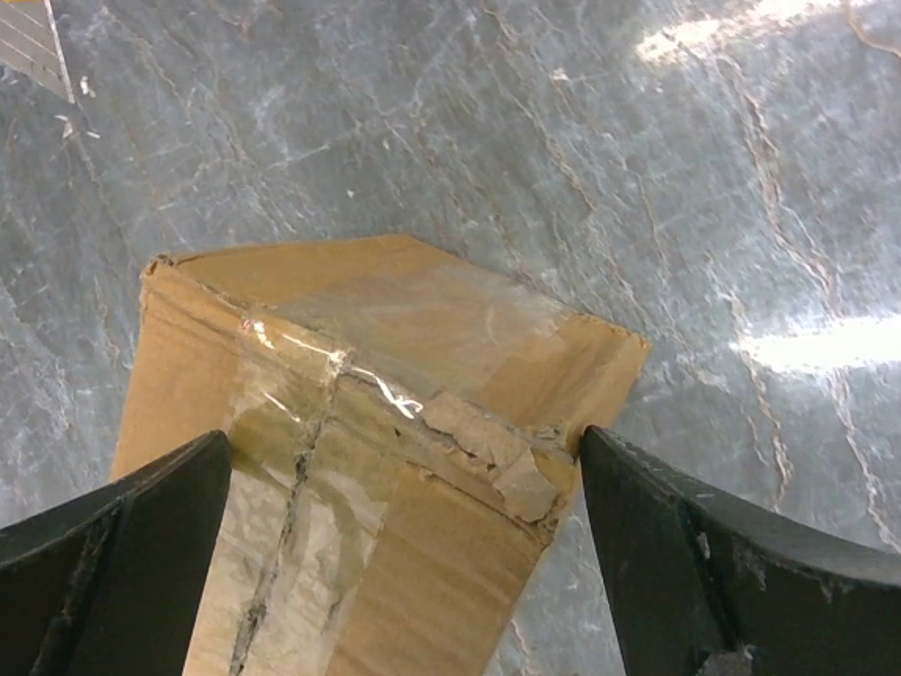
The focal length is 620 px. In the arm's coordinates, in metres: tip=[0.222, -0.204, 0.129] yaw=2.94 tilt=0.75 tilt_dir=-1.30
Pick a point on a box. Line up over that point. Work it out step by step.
Box: pixel (405, 397)
Where the gripper would land: (405, 444)
Gap right in the picture ≈ 0.008 m
Gap up in the picture ≈ 0.018 m
Picture right, in the arm's axes = (cos(yaw), sin(yaw)) = (cos(2.94), sin(2.94)) = (-0.980, 0.200)
Picture up, in the arm's axes = (-sin(yaw), cos(yaw)) = (-0.200, -0.980)
Move = gap right × picture right + gap up × picture up = 0.008 × (-0.980, 0.200) + 0.018 × (-0.200, -0.980) = (-0.011, -0.016) m
New position = tip + move = (0.222, -0.204) + (-0.011, -0.016) = (0.211, -0.220) m
Distance to move = √((-0.011)² + (-0.016)²) = 0.019 m
Lined up before the move (within 0.02 m)? 0.019 < 0.02, so yes
